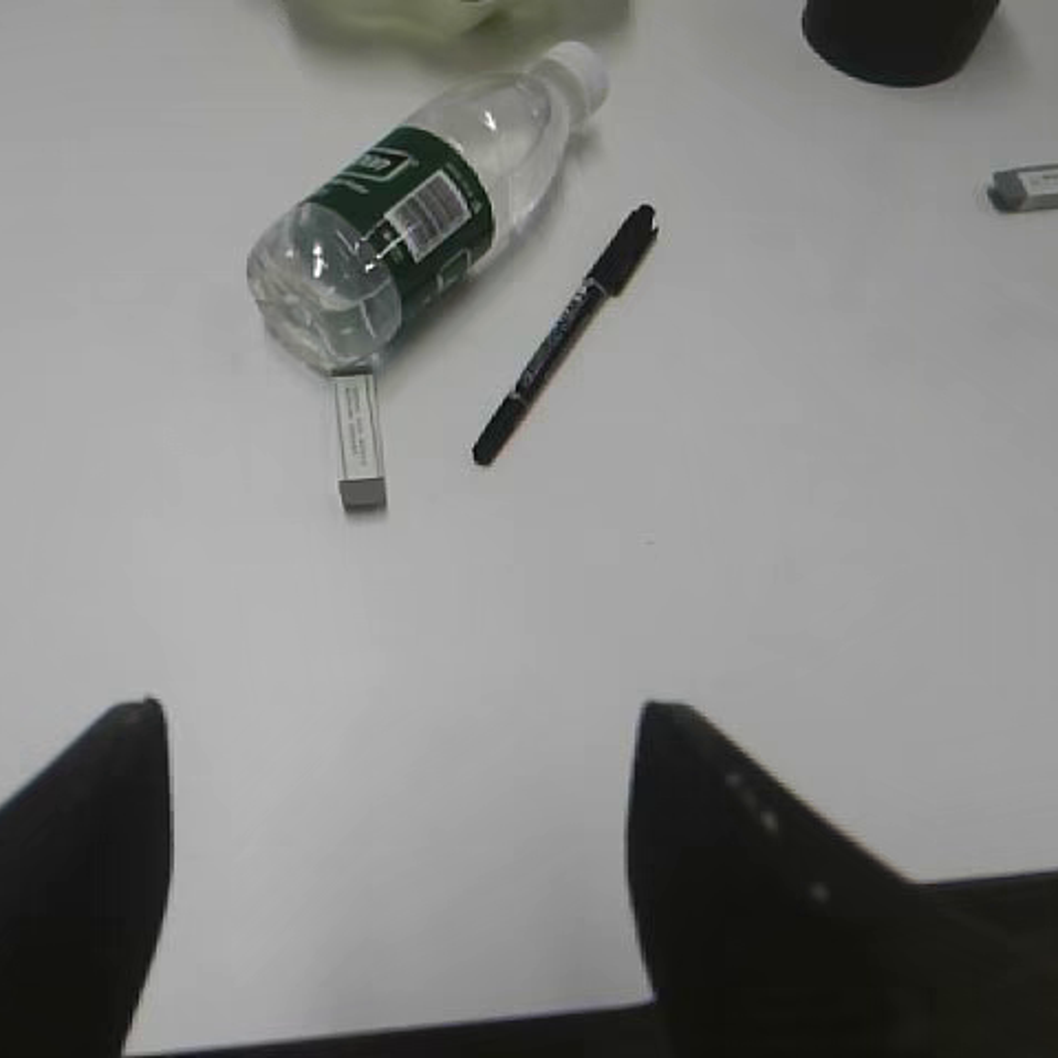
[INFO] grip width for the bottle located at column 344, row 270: 5.6 cm
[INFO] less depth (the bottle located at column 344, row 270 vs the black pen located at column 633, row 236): the bottle
